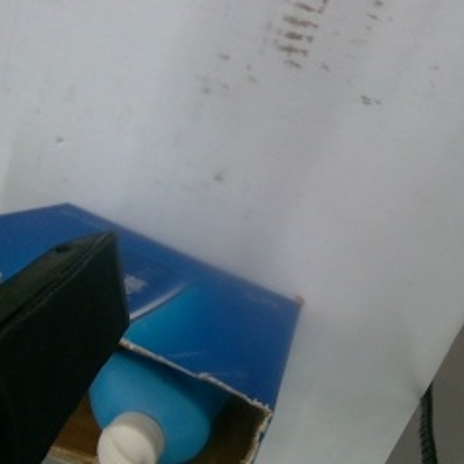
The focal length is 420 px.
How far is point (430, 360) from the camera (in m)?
0.397
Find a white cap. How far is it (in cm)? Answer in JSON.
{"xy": [132, 439], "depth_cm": 22.1}
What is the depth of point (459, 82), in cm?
34.2
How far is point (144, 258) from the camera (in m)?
0.357
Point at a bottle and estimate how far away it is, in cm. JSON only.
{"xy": [155, 408], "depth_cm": 23.8}
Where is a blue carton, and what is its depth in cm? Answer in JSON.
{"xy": [211, 323], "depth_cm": 29.7}
